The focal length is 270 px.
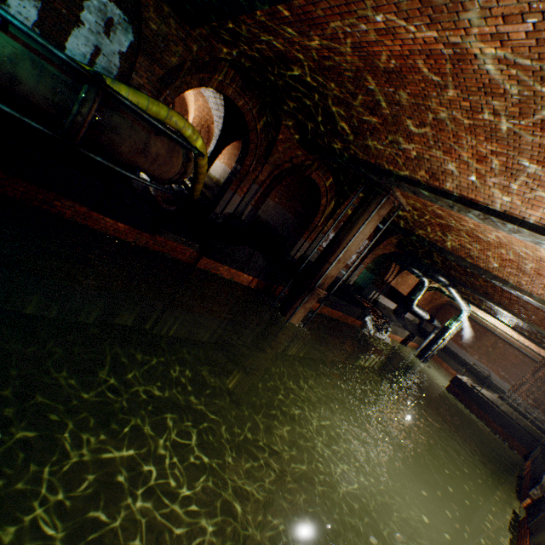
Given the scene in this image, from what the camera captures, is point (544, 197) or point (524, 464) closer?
point (544, 197)

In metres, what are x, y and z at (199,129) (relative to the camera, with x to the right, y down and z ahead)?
(-4.87, -9.60, 18.23)

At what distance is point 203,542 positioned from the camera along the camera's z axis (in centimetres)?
654

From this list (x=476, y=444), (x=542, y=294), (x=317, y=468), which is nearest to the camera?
(x=542, y=294)

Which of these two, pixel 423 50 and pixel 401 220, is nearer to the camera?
pixel 423 50

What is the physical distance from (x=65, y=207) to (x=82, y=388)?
489 cm

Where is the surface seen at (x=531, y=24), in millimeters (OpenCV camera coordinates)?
(2271, -2174, 2387)

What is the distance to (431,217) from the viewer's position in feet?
29.9

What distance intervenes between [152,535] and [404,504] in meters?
11.2

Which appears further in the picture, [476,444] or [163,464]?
[476,444]

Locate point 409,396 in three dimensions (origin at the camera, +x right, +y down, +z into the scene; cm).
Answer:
(1321, 1197, 2633)

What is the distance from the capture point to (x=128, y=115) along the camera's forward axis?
480 centimetres

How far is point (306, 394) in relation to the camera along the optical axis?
14.7m

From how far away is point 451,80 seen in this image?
3637mm

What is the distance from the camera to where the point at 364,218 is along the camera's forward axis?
31.4 ft

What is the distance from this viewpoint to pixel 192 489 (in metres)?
7.38

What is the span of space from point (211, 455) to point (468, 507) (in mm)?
14842

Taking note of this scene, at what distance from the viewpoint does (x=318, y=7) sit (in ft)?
12.0

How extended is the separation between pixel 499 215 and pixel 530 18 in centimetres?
361

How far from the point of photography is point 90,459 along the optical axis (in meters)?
6.58

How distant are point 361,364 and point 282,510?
15288 mm

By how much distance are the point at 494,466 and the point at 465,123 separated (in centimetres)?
2129

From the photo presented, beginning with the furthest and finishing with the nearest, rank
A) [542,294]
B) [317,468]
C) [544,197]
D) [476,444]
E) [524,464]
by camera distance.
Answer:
[476,444] → [524,464] → [317,468] → [542,294] → [544,197]
